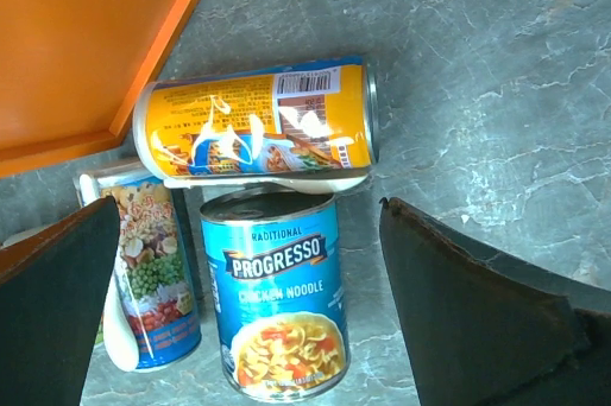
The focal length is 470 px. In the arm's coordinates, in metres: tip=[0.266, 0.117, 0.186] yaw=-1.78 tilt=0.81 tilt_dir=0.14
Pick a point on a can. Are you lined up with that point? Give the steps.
Can: at (270, 240)
Spot straight below the gripper: (322, 163)
Gap right in the image ≈ -0.022 m
Gap up in the image ≈ -0.039 m
Image right, in the arm's axes = (cos(yaw), sin(yaw)) = (cos(-1.78), sin(-1.78)) = (-0.208, -0.978)
Image up, in the arm's axes = (-sin(yaw), cos(yaw)) = (0.978, -0.208)
Move = gap right * image right + gap up * image up = -0.022 * (-0.208, -0.978) + (-0.039) * (0.978, -0.208) = (-0.034, 0.030) m
Target = tip + move = (0.266, 0.117) + (-0.034, 0.030) = (0.232, 0.147) m
Length of the move = sqrt((-0.034)^2 + 0.030^2) = 0.045 m
Lined up (within 0.02 m)? 0.045 >= 0.02, so no
